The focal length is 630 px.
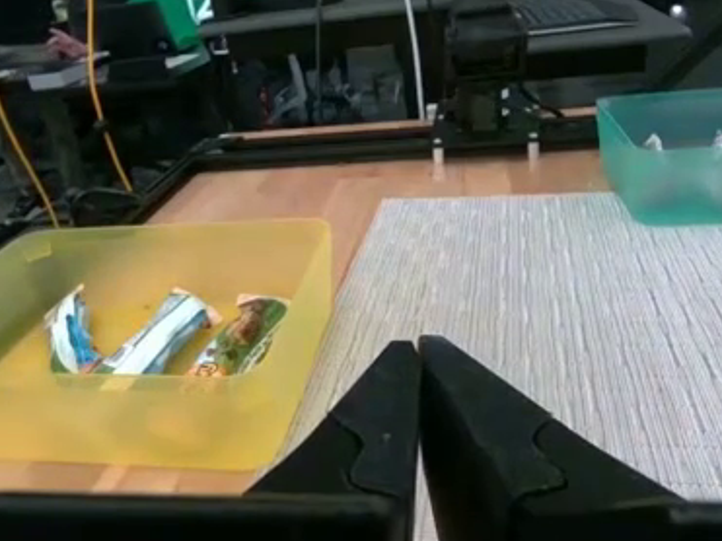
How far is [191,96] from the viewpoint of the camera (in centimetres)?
211.3

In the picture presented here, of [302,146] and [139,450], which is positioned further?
[302,146]

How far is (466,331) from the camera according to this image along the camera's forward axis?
1.397 ft

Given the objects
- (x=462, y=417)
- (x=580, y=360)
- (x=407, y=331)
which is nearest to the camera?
(x=462, y=417)

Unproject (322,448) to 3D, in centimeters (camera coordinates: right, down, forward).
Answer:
(-0.4, 1.9, 6.7)

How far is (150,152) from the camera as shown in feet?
7.148

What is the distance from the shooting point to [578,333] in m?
0.410

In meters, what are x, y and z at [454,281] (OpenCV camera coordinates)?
(0.071, 0.008, 0.486)

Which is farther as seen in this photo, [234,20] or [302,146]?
[234,20]

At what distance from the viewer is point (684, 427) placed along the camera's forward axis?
33.1cm

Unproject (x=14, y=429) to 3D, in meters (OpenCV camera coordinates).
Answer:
(-0.188, 0.086, 0.335)

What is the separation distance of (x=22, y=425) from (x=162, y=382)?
0.311 feet

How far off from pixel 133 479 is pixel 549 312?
283mm

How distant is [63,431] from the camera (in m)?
0.331

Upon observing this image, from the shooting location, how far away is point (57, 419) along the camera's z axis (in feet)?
1.070

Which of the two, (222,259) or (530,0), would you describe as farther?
(530,0)

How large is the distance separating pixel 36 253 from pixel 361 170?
1.233 ft

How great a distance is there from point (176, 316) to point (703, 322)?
340 millimetres

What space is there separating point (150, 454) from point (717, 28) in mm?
675

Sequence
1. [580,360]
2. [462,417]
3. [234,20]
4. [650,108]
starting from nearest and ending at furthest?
[462,417], [580,360], [650,108], [234,20]

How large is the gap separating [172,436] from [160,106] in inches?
78.05

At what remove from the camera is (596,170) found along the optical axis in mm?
661

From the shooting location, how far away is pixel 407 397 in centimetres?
8.1
